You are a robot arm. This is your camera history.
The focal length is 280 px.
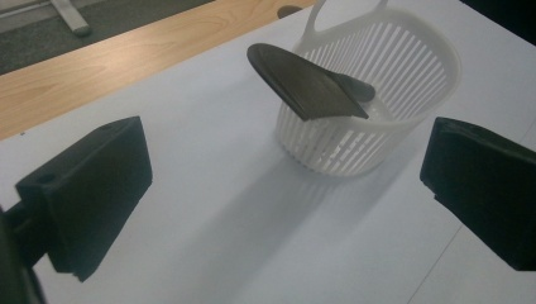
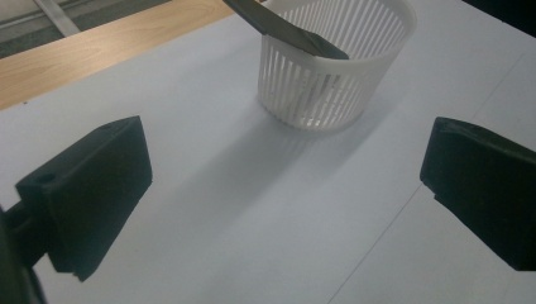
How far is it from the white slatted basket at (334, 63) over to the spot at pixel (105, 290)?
Around 8.5 in

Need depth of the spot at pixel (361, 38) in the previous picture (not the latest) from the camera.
Around 9.4 in

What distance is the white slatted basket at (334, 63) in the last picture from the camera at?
Around 7.4 in

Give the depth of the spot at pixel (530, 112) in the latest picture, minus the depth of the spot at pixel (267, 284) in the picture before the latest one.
5.1 in

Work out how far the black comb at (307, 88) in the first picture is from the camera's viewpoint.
Around 5.3 in

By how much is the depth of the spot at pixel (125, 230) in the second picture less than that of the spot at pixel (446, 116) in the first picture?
4.1 in

